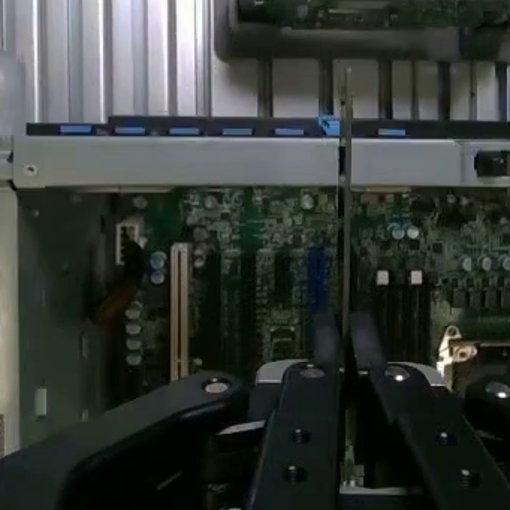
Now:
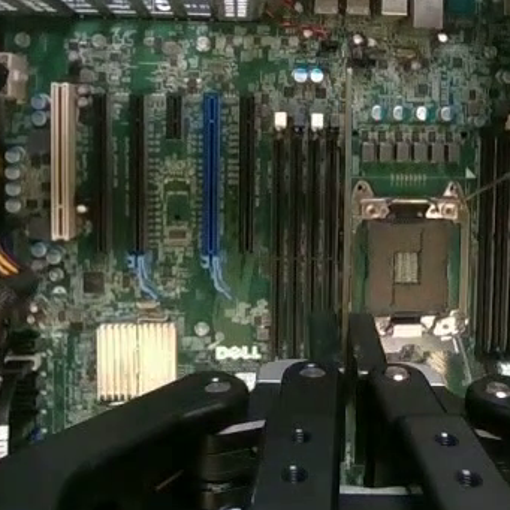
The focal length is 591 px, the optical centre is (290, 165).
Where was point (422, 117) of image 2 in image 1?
[508, 267]
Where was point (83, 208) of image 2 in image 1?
[199, 361]
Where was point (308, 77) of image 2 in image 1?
[405, 234]
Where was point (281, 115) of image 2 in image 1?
[384, 274]
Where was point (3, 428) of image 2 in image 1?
out of view
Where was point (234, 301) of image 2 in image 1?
hidden
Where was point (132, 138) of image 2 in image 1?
[242, 291]
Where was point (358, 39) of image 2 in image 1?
[451, 198]
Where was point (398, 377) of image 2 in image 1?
on the gripper
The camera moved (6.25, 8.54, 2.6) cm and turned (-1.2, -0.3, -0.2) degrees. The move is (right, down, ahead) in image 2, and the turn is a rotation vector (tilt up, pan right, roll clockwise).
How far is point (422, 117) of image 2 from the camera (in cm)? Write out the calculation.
Match in image 1: (508, 267)
Lens distortion: small
With the camera's turn undone = (508, 267) rotated by (1.2, 0.3, 0.2) degrees = (510, 255)
Parallax in y = 255 − 117 = 138 px
Pixels from centre = 255 − 165 = 90 px
Depth = (focal length × move down − pixels from centre × move ahead) ÷ parallax = (591 × 8.54 − 90 × 2.6) ÷ 138 = (5047.14 − 234) ÷ 138 = 4813.14 ÷ 138 = 34.9 cm
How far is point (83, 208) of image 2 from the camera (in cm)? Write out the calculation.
Match in image 1: (199, 361)
Lens distortion: small
With the camera's turn undone = (199, 361) rotated by (1.2, 0.3, 0.2) degrees = (202, 347)
Parallax in y = 347 − 208 = 139 px
Pixels from centre = 347 − 165 = 182 px
Depth = (focal length × move down − pixels from centre × move ahead) ÷ parallax = (591 × 8.54 − 182 × 2.6) ÷ 139 = (5047.14 − 473.2) ÷ 139 = 4573.94 ÷ 139 = 32.9 cm
